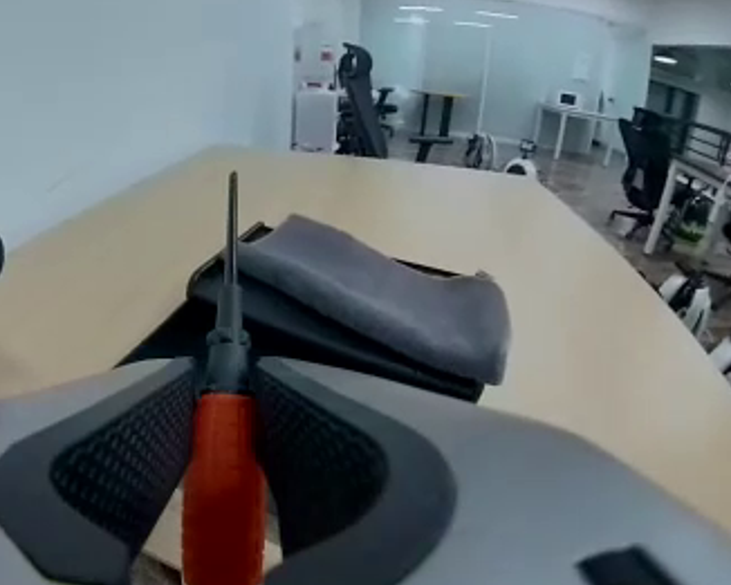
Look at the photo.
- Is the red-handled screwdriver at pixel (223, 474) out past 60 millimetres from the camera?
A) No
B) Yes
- B
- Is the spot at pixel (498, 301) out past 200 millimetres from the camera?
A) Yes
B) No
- A
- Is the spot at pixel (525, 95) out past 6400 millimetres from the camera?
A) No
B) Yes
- A
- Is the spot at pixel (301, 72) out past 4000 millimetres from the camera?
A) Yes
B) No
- B
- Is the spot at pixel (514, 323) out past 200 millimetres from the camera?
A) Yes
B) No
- A
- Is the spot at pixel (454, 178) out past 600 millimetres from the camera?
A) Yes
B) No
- A
